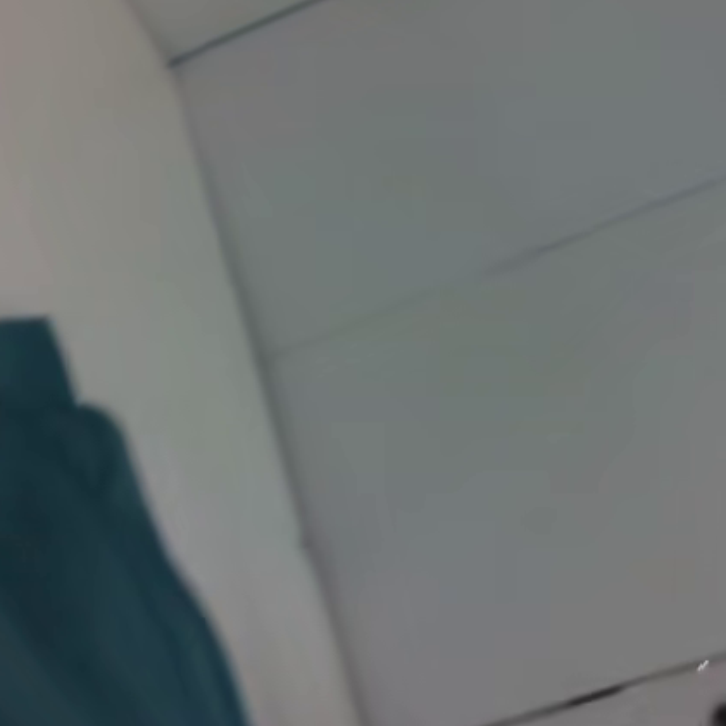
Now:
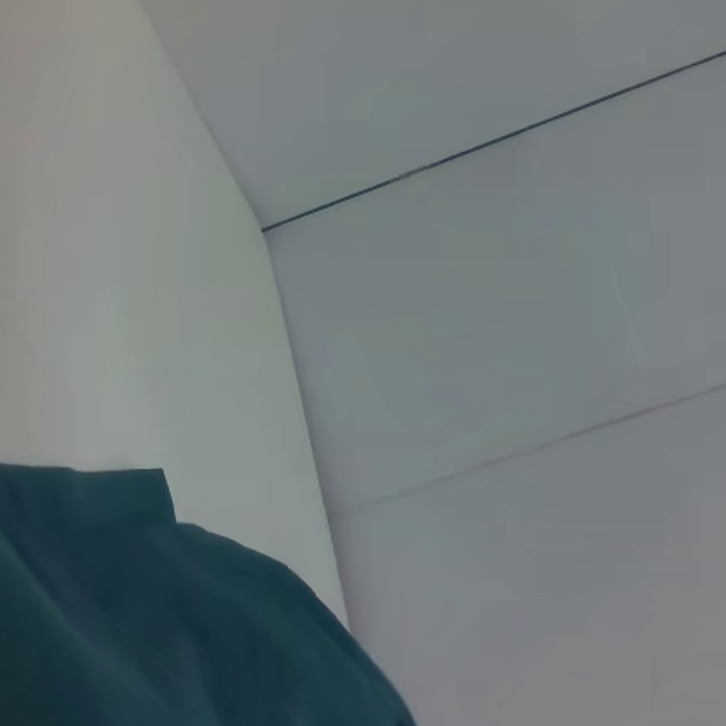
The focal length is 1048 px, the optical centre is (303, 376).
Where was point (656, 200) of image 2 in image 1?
[581, 7]
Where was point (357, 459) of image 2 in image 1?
[282, 301]
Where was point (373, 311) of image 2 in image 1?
[291, 144]
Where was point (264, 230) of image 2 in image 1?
[169, 64]
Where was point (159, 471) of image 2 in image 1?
[44, 323]
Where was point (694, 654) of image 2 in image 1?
[623, 471]
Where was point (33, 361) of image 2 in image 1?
out of view
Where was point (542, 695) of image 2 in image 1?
[475, 522]
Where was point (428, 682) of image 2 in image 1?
[363, 517]
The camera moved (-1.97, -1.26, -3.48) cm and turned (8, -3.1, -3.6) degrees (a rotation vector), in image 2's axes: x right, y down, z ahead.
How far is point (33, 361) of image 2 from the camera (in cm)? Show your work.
Same point in image 1: out of view, so can't triangulate
Depth ≈ 45.1 cm
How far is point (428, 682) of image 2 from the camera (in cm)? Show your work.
Same point in image 1: (363, 517)
Lens distortion: small
Corrected for the turn = (363, 517) rotated by (-8, 3.1, 3.6) degrees = (409, 676)
Shift in x = 409 − 428 = -19 px
Pixels from centre = 409 − 303 = 106 px
Depth = (focal length × move right − pixels from centre × move ahead) / shift = (1048 × (-1.97) − 106 × (-3.48)) / (-19) = (-2064.56 − (-368.88)) / (-19) = -1695.68 / (-19) = 89.2 cm
